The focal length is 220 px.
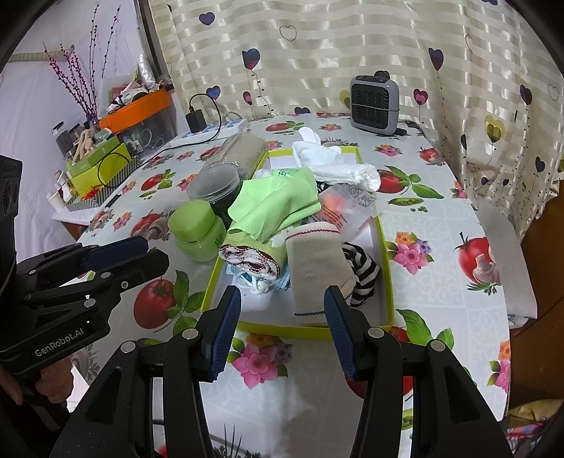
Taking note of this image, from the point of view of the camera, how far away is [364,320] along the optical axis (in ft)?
0.279

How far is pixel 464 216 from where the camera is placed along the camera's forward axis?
0.706ft

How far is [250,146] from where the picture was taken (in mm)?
322

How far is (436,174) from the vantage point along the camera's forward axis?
0.289 m

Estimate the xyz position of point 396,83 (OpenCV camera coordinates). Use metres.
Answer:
(0.236, -0.303, 0.331)

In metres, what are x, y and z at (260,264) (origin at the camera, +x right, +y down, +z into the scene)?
(-0.018, 0.028, 0.173)

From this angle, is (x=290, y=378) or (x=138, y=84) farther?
(x=138, y=84)

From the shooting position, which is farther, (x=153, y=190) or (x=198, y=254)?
(x=153, y=190)

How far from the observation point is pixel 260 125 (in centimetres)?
57.8

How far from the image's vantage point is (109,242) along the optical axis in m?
0.317

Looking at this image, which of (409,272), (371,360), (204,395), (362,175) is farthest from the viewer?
(362,175)

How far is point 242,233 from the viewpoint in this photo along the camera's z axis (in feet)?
0.562

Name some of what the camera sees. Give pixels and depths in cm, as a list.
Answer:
- light green cloth (278, 204): 16.7 cm
- beige sock (314, 261): 14.8 cm
- grey heater (376, 105): 38.0 cm
- green jar (197, 229): 20.4 cm
- yellow-green tray (292, 332): 15.4 cm
- black-and-white striped sock (363, 272): 16.9 cm

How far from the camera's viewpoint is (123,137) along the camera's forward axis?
58.2 cm

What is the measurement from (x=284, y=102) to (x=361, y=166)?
482mm

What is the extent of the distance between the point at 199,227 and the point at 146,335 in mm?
135

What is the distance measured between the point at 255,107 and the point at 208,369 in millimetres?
699

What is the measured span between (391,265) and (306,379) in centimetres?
13.5
